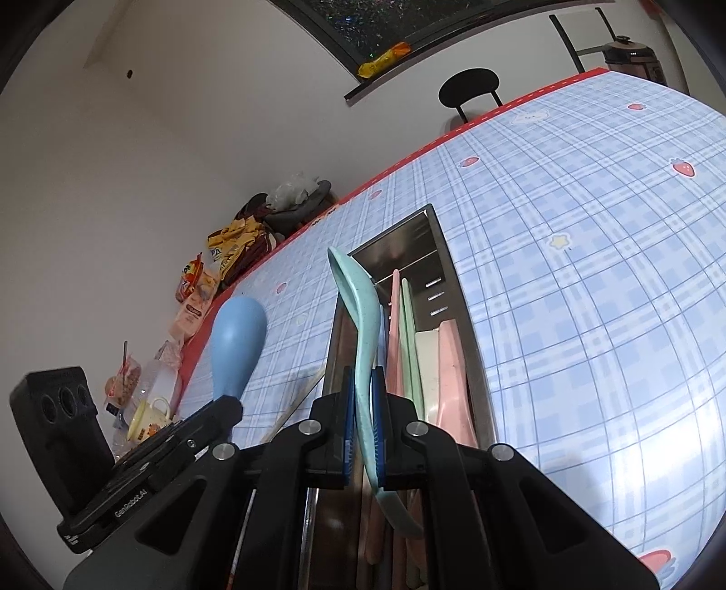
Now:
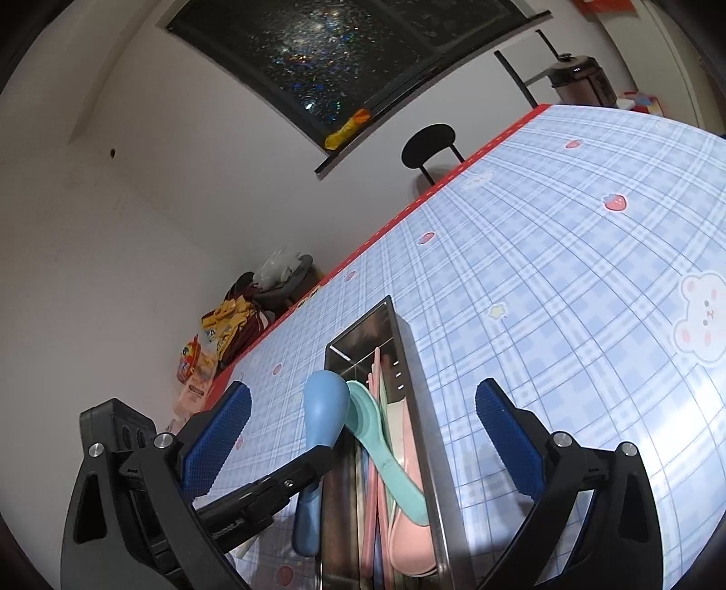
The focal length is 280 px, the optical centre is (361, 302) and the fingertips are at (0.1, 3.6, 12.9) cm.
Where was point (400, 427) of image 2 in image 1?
[435, 363]
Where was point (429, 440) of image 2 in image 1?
[472, 382]
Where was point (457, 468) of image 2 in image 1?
[505, 425]
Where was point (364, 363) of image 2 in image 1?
[384, 284]
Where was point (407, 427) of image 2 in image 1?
[446, 362]
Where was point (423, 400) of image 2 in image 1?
[466, 329]
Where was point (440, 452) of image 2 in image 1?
[484, 401]
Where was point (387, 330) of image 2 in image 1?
[421, 245]
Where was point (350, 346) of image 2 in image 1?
[371, 262]
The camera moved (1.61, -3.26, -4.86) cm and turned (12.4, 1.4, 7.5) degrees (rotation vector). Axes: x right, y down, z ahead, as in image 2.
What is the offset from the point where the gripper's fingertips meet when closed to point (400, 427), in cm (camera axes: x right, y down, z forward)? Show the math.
In image 1: (435, 363)
Lens distortion: small
Without the rotation = (435, 363) rotated by (-12.4, -1.4, -7.5) degrees = (445, 419)
Shift in x = 445 - 400 = 45 px
Pixels from centre = 445 - 361 = 84 px
Depth = (focal length × move right - pixels from centre × move ahead) / shift = (280 × 1.61 - 84 × (-4.86)) / 45 = (450.8 - (-408.24)) / 45 = 859.04 / 45 = 19.1 cm
Right of the camera ≈ 2.9 cm
Down from the camera ≈ 9.3 cm
From the fingertips = (right, down, depth) - fingertips = (2.9, 9.3, 19.1) - (0.1, 3.6, 12.9) = (2.8, 5.7, 6.2) cm
If I closed now, would that point be between the fingertips? no
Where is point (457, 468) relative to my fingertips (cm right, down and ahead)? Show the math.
In image 1: (505, 425)
Lens distortion: too large to triangulate
Depth by eye ≈ 15.2 cm
Right of the camera ≈ 6.3 cm
Down from the camera ≈ 10.9 cm
From the fingertips = (right, down, depth) - fingertips = (6.3, 10.9, 15.2) - (0.1, 3.6, 12.9) = (6.2, 7.3, 2.3) cm
If I closed now, would that point be between the fingertips? no
